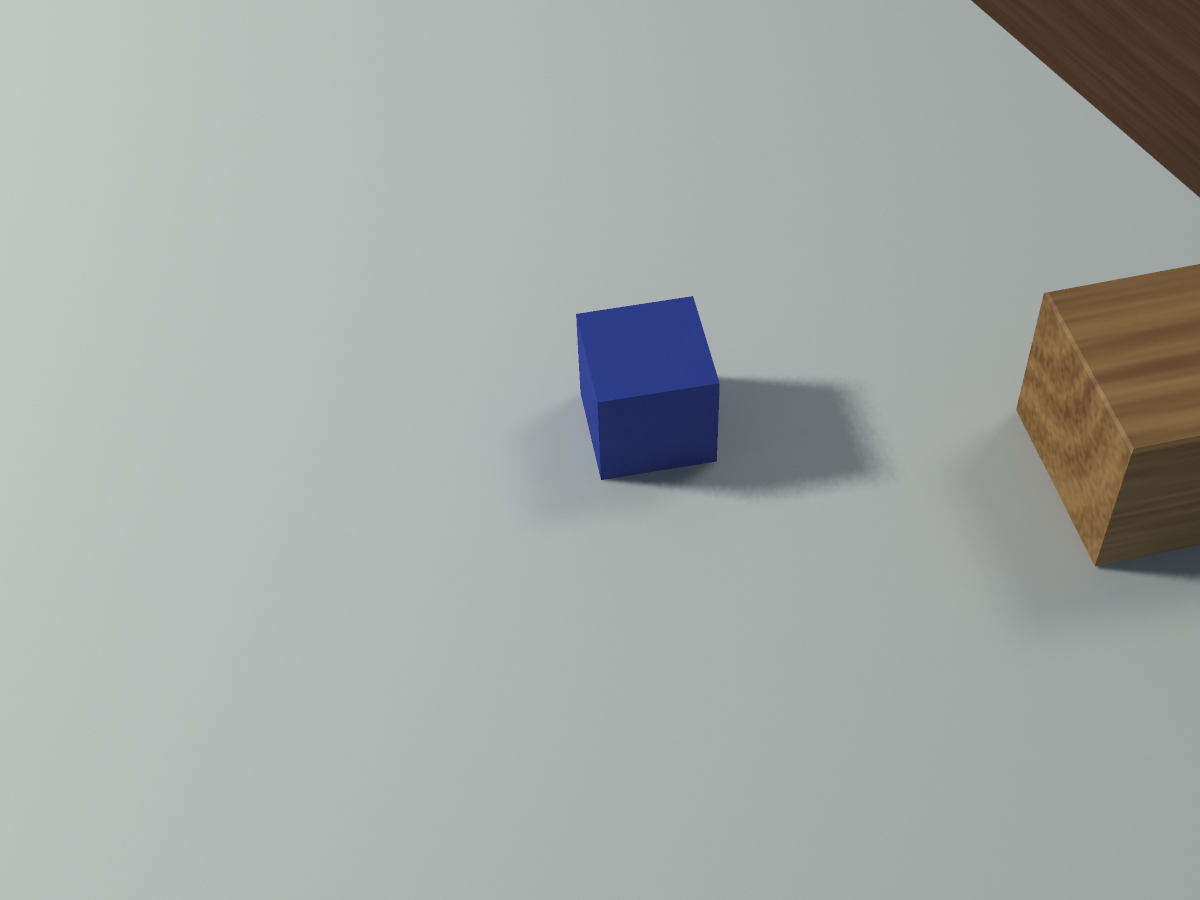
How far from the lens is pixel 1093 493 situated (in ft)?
0.91

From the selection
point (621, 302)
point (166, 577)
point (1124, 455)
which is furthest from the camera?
point (621, 302)

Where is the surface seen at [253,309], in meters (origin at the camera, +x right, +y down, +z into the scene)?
(-0.065, -0.026, 0.326)

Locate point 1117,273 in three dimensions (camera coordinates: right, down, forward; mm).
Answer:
(97, -33, 326)

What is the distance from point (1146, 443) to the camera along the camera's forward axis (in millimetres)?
261

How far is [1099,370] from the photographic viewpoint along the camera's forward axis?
0.27 metres

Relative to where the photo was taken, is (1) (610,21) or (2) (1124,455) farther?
(1) (610,21)

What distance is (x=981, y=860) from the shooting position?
25.2 centimetres

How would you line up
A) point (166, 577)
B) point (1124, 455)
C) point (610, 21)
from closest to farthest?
point (1124, 455)
point (166, 577)
point (610, 21)

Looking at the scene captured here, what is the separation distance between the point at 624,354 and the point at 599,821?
0.08m

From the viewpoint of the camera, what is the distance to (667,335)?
29.1 centimetres

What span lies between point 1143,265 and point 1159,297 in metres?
0.05

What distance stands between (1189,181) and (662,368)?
118.7 cm

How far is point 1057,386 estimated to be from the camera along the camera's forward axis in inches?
11.19

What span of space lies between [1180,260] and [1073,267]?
0.067 feet

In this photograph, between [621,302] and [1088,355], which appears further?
[621,302]

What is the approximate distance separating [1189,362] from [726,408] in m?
0.08

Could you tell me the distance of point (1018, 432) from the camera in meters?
0.30

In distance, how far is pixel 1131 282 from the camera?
0.928ft

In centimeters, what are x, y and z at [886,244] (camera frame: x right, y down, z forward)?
(5.5, -3.9, 33.3)

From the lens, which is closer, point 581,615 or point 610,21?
point 581,615

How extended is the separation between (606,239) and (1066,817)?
0.463ft

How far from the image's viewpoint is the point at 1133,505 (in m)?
0.27
